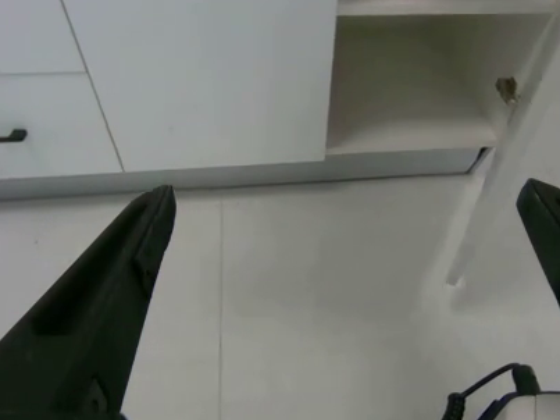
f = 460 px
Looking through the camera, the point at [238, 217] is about 96.3 centimetres away.
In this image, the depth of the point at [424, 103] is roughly 102.4 centimetres.
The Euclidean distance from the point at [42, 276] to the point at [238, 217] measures 37.4 centimetres.
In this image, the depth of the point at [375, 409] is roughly 69.4 centimetres.
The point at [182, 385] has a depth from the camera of 73.0 centimetres.
